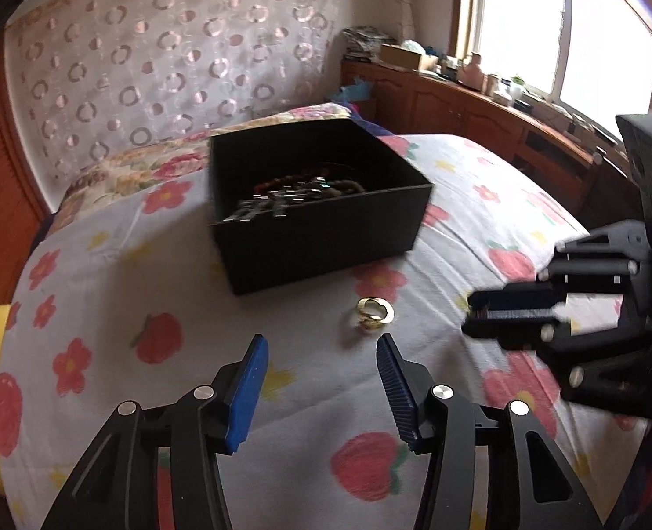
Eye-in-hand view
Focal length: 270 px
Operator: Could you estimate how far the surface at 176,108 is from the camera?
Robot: Roughly 1.410 m from the viewpoint.
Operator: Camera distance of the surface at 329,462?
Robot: Around 0.098 m.
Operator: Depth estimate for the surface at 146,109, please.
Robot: About 1.282 m from the camera.
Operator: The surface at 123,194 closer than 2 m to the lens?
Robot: yes
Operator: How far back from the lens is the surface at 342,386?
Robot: The surface at 342,386 sits about 0.124 m away.
